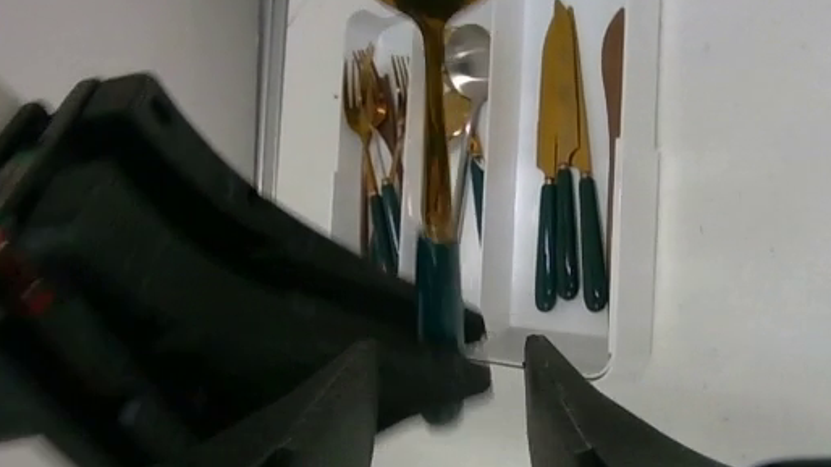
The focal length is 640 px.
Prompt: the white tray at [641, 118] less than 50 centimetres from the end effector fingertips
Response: yep

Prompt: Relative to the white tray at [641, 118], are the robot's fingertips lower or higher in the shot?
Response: lower

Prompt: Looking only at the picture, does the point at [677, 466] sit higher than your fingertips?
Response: nope

